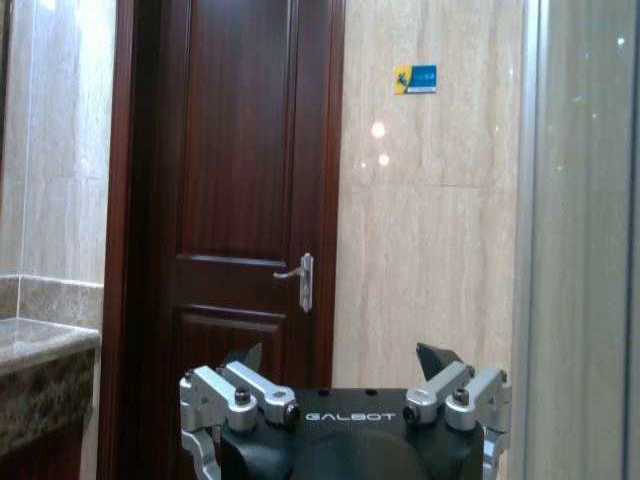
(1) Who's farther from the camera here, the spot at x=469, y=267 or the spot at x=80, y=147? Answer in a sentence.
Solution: The spot at x=80, y=147 lies farther out.
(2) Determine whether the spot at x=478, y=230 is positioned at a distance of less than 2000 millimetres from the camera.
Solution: Yes
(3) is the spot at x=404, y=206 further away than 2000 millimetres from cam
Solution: No
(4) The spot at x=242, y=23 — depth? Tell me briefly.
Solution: About 1228 millimetres from the camera.
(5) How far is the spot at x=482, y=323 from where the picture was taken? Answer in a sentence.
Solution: I'd estimate 951 millimetres.
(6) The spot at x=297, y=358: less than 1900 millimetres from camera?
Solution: Yes
